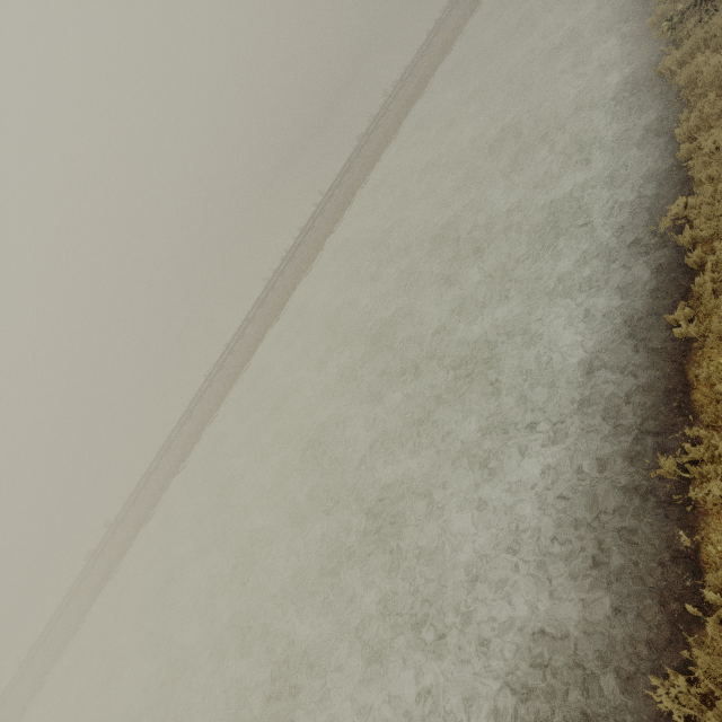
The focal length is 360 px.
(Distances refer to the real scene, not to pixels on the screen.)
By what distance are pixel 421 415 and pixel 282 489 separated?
7.44 m

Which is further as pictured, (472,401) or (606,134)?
(606,134)

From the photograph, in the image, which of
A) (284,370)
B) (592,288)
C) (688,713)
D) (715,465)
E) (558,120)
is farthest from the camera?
(284,370)

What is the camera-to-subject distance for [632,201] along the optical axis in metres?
9.26

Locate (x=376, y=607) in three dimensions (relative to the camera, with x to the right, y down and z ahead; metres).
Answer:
(0.39, 6.24, 9.13)

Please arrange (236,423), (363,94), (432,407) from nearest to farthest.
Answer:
(432,407), (236,423), (363,94)

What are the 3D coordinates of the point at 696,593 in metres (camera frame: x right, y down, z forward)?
(4.78, 3.32, 5.14)

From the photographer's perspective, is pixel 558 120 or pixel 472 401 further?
pixel 558 120

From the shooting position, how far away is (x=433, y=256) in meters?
15.2

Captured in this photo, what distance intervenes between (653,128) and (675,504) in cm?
1003

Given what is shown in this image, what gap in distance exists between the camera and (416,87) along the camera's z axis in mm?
27906

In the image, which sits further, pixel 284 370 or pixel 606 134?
pixel 284 370

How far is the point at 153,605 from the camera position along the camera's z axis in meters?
18.8

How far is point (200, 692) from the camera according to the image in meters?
12.6

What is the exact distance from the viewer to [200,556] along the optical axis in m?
17.7

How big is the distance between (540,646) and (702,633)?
237cm

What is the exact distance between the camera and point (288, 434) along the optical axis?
56.1 feet

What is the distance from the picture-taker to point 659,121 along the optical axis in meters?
9.82

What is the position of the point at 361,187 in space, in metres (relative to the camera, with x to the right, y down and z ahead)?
(0.04, -12.93, 26.95)

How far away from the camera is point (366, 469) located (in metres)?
11.9
